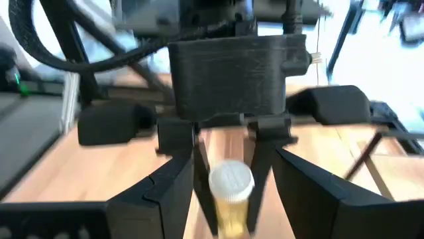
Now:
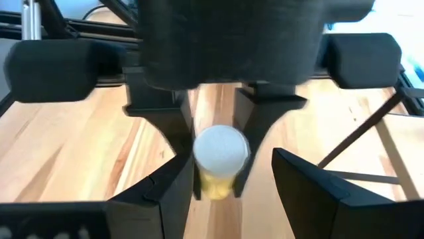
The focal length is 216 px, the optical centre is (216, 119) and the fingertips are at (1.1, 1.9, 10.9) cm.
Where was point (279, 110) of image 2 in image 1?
[276, 146]
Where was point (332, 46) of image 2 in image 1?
[311, 95]
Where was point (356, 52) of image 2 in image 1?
[329, 97]
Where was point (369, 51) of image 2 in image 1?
[340, 96]
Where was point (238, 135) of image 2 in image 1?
[244, 165]
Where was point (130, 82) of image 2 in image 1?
[160, 131]
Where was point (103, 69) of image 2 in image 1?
[142, 124]
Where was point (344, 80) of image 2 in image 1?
[322, 117]
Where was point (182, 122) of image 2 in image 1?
[200, 159]
